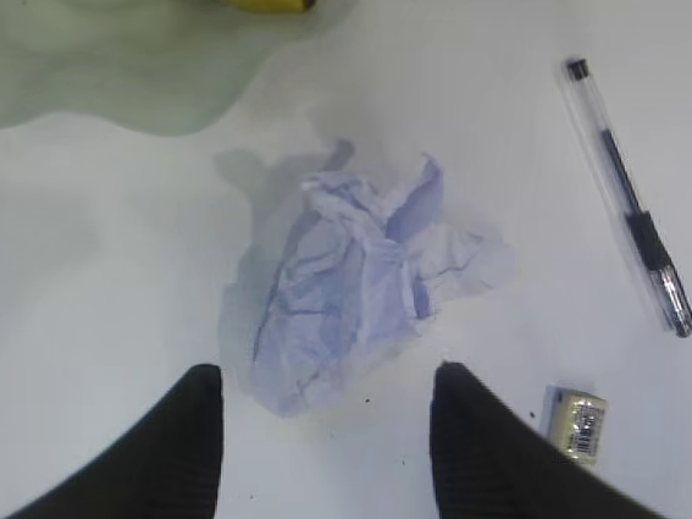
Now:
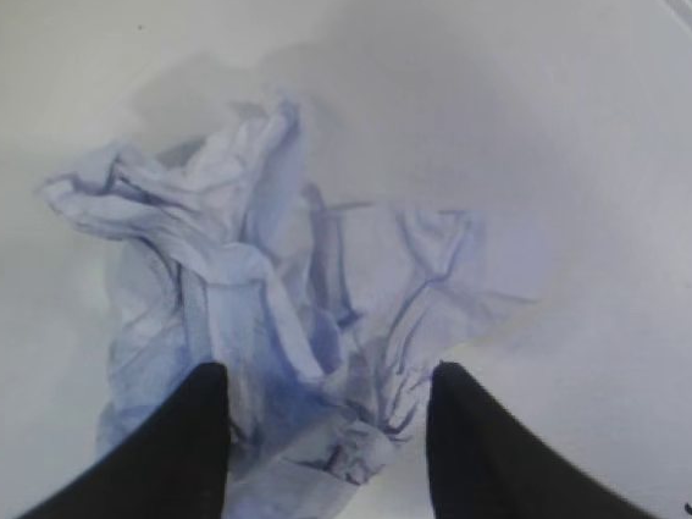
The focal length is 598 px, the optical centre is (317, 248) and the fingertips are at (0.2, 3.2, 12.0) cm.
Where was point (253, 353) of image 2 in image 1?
[382, 297]
